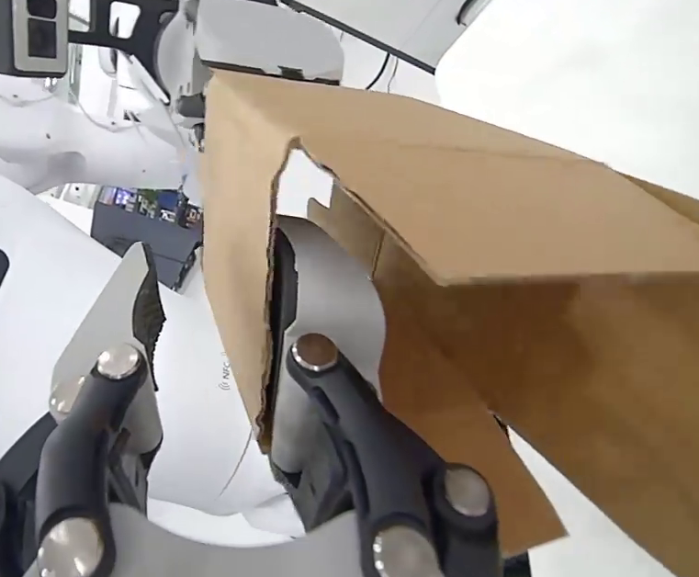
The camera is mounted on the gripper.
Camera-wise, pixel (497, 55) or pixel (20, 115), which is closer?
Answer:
pixel (20, 115)
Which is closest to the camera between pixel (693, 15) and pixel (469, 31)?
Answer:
pixel (693, 15)
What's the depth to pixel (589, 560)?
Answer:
341 mm
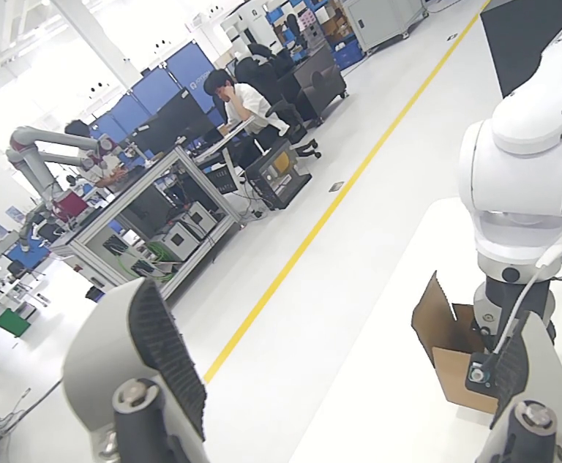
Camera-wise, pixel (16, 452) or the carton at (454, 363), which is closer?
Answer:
the carton at (454, 363)
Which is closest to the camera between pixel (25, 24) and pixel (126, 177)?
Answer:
pixel (126, 177)
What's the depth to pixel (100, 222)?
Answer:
2900 mm
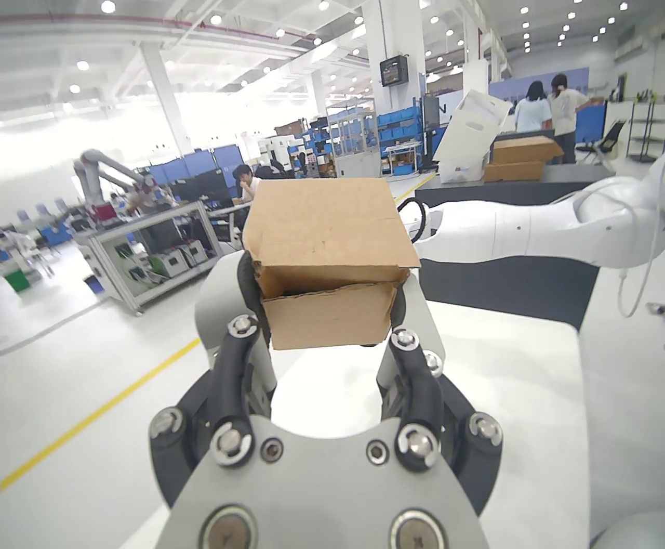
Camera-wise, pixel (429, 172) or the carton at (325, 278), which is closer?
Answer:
the carton at (325, 278)
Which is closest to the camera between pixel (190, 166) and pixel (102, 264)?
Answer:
pixel (102, 264)
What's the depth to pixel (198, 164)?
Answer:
6260 mm
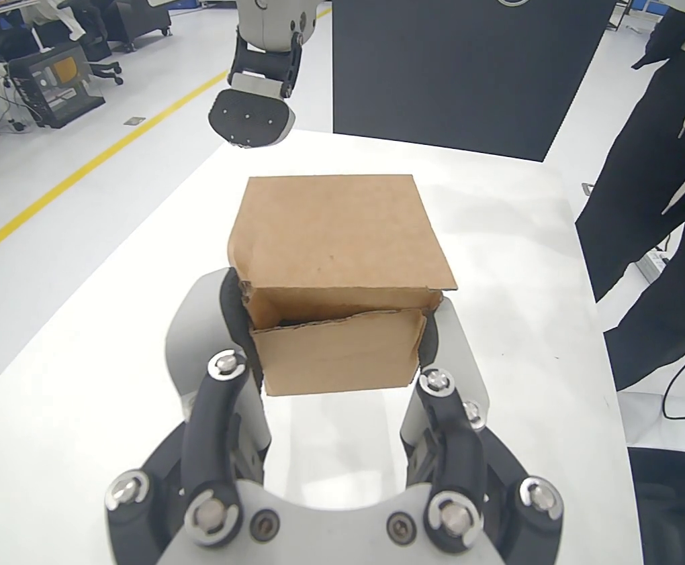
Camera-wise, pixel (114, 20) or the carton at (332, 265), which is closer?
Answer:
the carton at (332, 265)
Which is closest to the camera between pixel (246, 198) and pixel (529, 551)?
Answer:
pixel (529, 551)
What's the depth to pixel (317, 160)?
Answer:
564 mm
